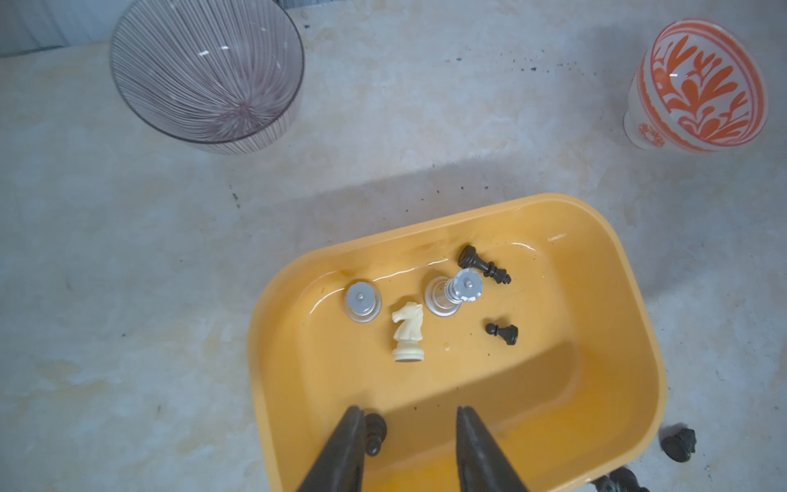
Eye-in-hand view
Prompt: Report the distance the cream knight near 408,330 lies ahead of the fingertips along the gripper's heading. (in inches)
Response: roughly 3.8 in

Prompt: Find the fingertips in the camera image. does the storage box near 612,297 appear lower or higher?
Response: higher

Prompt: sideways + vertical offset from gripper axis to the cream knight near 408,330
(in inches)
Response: 0.2 in to the right, 2.0 in down

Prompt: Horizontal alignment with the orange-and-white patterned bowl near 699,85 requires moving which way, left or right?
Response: right

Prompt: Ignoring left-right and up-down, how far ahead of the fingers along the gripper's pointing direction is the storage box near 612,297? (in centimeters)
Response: roughly 9.9 cm

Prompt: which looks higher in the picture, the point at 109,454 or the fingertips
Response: the fingertips

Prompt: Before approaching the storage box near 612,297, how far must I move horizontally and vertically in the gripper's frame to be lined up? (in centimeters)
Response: 15.0 cm to the right, 2.3 cm down

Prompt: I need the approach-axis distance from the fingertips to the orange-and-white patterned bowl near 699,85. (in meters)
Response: roughly 0.238 m

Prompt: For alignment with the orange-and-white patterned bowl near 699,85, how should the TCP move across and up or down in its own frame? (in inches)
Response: 11.1 in to the right, 4.2 in up

